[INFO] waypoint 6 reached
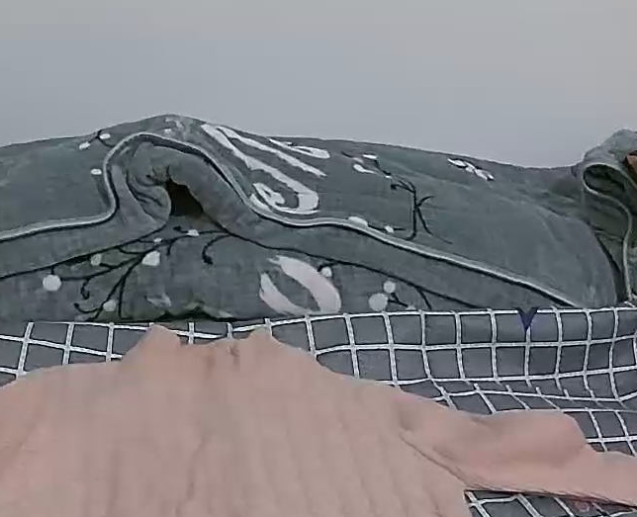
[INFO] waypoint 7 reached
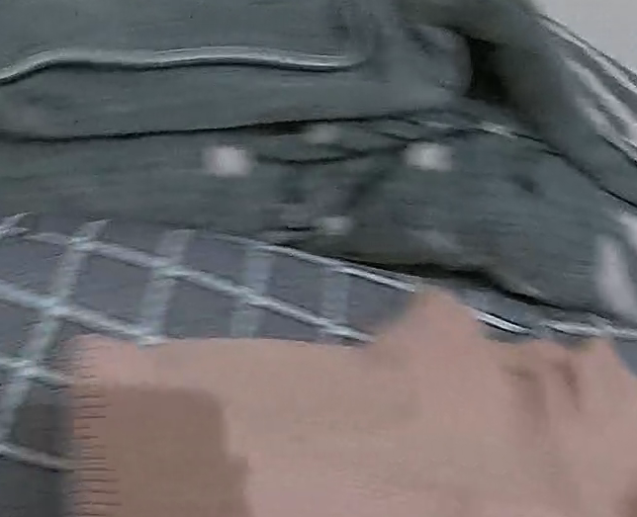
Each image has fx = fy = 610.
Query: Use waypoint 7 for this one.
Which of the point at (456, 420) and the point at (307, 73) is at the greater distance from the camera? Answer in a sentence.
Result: The point at (307, 73), it's more distant.
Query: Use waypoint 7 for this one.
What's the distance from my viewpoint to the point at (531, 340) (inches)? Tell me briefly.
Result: Depth: 13 inches.
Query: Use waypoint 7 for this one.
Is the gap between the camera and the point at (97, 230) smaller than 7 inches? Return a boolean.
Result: False
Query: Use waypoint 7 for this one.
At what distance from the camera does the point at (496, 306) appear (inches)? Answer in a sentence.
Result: The point at (496, 306) sits about 14 inches away.
